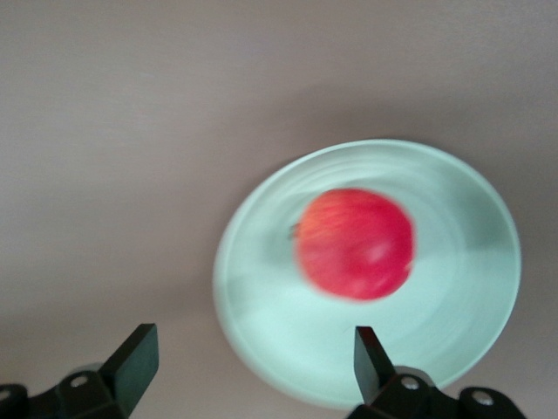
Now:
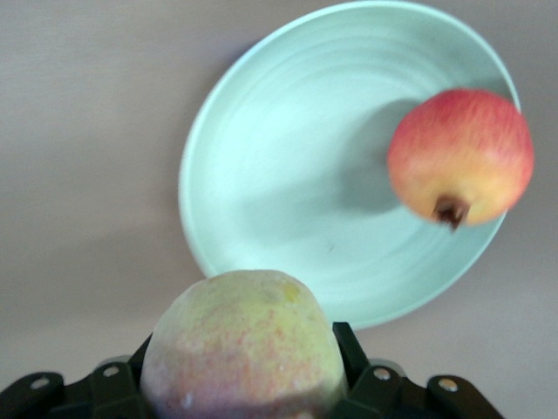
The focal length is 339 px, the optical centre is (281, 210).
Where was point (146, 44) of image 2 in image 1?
[196, 165]
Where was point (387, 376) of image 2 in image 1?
on the gripper
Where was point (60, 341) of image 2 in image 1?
hidden
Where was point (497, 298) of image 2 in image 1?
[523, 397]
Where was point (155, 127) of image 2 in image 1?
[199, 224]
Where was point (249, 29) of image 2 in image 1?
[273, 153]
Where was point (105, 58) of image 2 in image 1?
[166, 174]
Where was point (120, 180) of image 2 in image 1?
[170, 262]
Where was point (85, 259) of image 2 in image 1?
[138, 323]
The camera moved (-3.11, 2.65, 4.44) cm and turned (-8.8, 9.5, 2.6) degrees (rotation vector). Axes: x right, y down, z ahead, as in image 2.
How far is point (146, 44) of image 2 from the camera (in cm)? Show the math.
Match in image 1: (196, 165)
Lens distortion: small
Without the rotation = (196, 165) rotated by (8.8, -9.5, -2.6) degrees = (125, 112)
Disparity in y = 112 − 44 = 68 px
Pixels from centre = 112 − 210 = -98 px
Depth = (focal length × move down − pixels from centre × move ahead) / disparity = (339 × 2.65 − (-98) × 4.44) / 68 = (898.35 − (-435.12)) / 68 = 1333.47 / 68 = 19.6 cm
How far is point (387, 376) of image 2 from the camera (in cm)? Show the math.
Match in image 1: it moves with the camera, so can't triangulate
Depth by eye ≈ 10.8 cm
